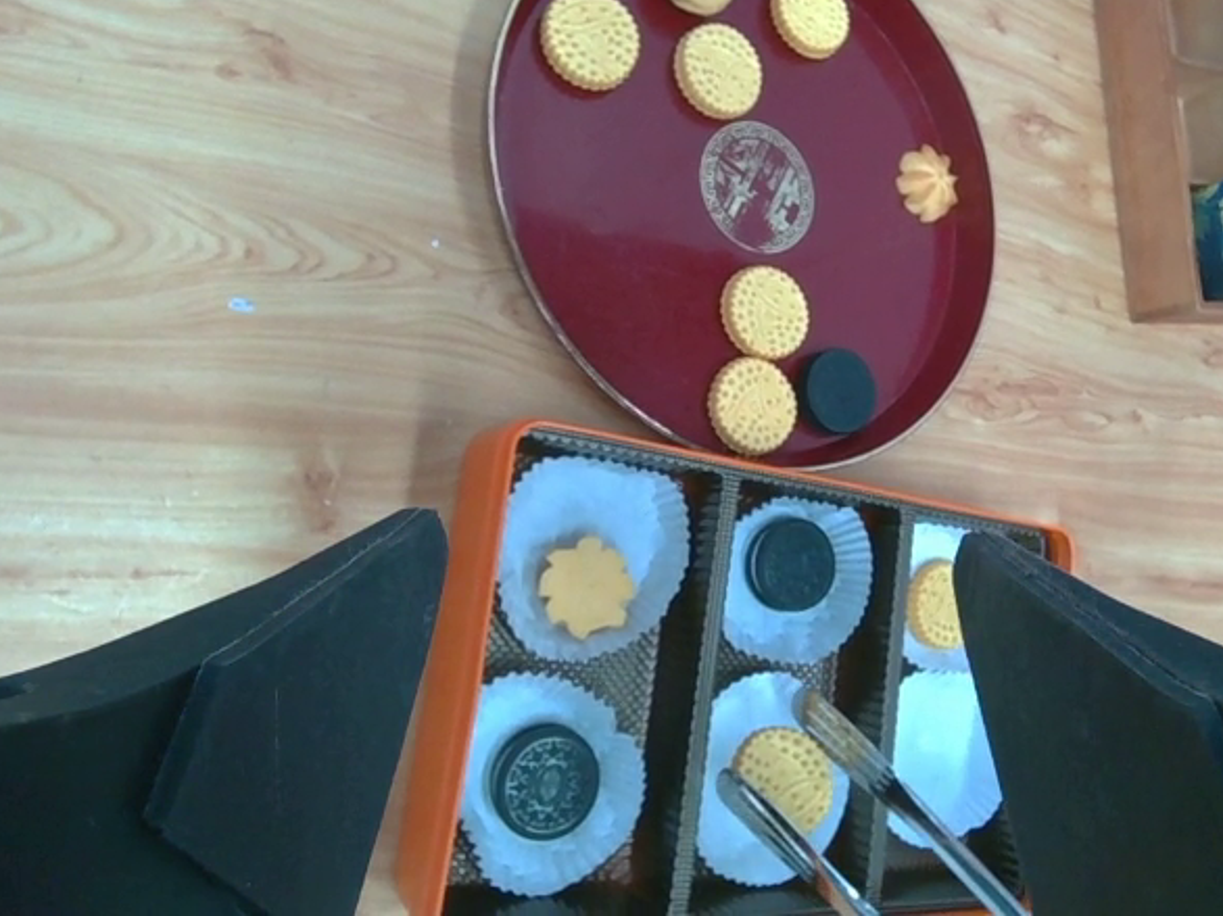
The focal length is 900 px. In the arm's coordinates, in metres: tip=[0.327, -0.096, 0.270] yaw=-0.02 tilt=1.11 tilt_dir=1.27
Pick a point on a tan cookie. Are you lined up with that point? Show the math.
Tan cookie: at (783, 775)
Going straight down, the gripper lands at: (398, 554)
Offset right in the image ≈ 0.184 m
Offset up in the image ≈ -0.100 m
Image right, in the arm's axes = (cos(yaw), sin(yaw)) = (cos(-0.02), sin(-0.02)) = (1.000, -0.020)
Image up, in the arm's axes = (-sin(yaw), cos(yaw)) = (0.020, 1.000)
Move = offset right × image right + offset up × image up = 0.184 × (1.000, -0.020) + (-0.100) × (0.020, 1.000) = (0.182, -0.104) m
Goal = tip + move = (0.327, -0.096) + (0.182, -0.104) = (0.509, -0.200) m
Length of the move = √(0.182² + (-0.104)²) = 0.210 m
Lined up (within 0.02 m)? 0.210 ≥ 0.02, so no
